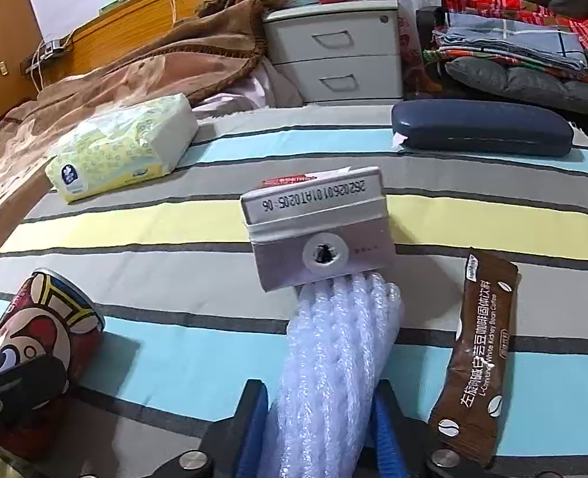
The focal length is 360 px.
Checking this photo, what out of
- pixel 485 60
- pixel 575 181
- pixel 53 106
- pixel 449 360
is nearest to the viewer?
pixel 449 360

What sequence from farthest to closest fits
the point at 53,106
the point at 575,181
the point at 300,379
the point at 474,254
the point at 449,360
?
the point at 53,106 → the point at 575,181 → the point at 474,254 → the point at 449,360 → the point at 300,379

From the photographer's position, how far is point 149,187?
11.29 inches

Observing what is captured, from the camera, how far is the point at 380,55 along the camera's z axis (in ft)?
2.935

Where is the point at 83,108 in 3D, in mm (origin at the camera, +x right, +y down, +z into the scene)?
(-701, -470, 1010)

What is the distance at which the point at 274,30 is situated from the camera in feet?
2.970

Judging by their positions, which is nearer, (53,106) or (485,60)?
(485,60)

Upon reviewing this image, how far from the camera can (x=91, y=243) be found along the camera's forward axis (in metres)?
0.244

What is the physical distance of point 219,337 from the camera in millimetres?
153

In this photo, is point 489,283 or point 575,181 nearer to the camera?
point 489,283

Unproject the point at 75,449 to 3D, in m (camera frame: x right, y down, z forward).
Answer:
(-0.101, 0.088, 0.119)

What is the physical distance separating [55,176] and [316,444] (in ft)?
1.120

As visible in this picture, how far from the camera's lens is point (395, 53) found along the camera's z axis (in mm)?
880

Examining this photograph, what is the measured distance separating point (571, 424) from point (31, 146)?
4.667 feet

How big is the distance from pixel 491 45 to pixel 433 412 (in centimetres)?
81.1

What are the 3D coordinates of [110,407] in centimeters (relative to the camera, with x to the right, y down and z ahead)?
(-8.4, 7.1, 13.4)

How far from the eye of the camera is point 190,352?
0.150 m

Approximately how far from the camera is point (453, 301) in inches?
5.62

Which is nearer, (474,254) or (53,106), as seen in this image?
(474,254)

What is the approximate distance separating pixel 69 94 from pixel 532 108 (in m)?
1.570

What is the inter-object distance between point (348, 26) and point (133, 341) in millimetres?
971

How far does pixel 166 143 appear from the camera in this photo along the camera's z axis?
0.291 meters

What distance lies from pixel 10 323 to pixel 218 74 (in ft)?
2.847
